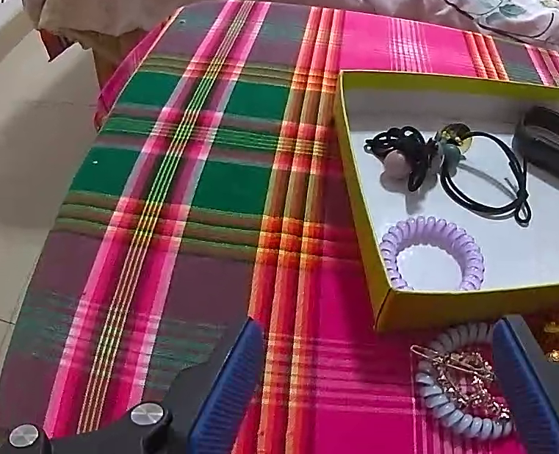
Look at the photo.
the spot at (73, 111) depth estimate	1071 mm
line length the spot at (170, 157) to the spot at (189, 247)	63 mm
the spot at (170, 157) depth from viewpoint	247 mm
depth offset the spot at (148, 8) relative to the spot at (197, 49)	300 mm
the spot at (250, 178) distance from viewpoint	240 mm
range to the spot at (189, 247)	211 mm
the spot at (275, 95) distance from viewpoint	287 mm
